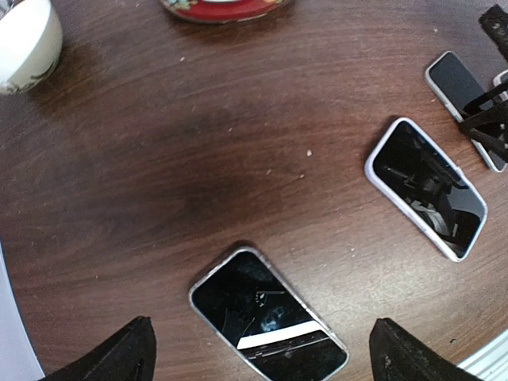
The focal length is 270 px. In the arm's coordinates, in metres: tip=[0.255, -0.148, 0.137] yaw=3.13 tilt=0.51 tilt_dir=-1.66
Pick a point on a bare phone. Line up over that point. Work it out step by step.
Bare phone: at (450, 79)
Going straight down, the gripper lands at: (257, 276)
Offset right in the picture ≈ 0.220 m
Offset up in the picture ≈ 0.201 m
Picture right, in the arm's axes = (cos(yaw), sin(yaw)) = (cos(3.13), sin(3.13)) = (-1.000, 0.012)
Picture up, in the arm's axes = (-sin(yaw), cos(yaw)) = (-0.012, -1.000)
Move = offset right × picture right + offset up × picture up = 0.220 × (-1.000, 0.012) + 0.201 × (-0.012, -1.000) = (-0.222, -0.198) m
New position = tip + move = (0.255, -0.148) + (-0.222, -0.198) = (0.033, -0.346) m
Length of the move = √((-0.222)² + (-0.198)²) = 0.297 m
Lined up already (within 0.02 m)? 0.297 ≥ 0.02, so no
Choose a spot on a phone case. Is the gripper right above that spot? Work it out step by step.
Phone case: at (371, 175)
Going straight down, the gripper lands at: (257, 276)
Offset right in the picture ≈ 0.098 m
Offset up in the picture ≈ 0.084 m
Picture right, in the arm's axes = (cos(yaw), sin(yaw)) = (cos(3.13), sin(3.13)) = (-1.000, 0.012)
Picture up, in the arm's axes = (-sin(yaw), cos(yaw)) = (-0.012, -1.000)
Move = offset right × picture right + offset up × picture up = 0.098 × (-1.000, 0.012) + 0.084 × (-0.012, -1.000) = (-0.099, -0.083) m
New position = tip + move = (0.255, -0.148) + (-0.099, -0.083) = (0.156, -0.231) m
Length of the move = √((-0.099)² + (-0.083)²) = 0.129 m
Lined up (within 0.02 m)? 0.129 ≥ 0.02, so no
